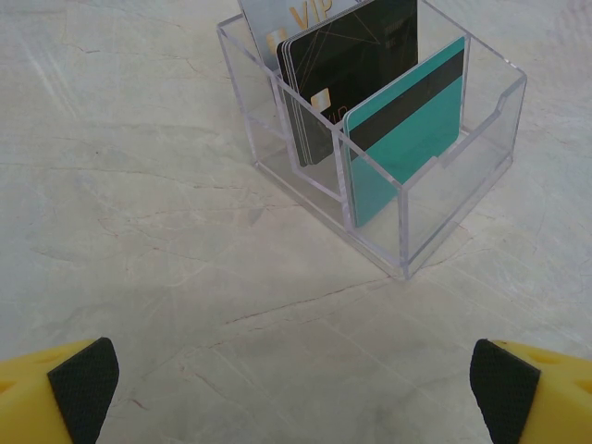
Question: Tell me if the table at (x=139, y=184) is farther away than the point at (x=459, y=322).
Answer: Yes.

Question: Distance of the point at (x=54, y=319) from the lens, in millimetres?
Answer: 141 millimetres.

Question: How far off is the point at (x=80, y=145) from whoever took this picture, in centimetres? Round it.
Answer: 19 centimetres.

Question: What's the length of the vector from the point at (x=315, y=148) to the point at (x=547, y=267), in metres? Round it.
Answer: 0.12 metres.

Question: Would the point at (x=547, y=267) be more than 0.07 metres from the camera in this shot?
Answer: Yes.

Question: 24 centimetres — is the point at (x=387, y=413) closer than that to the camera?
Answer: Yes.

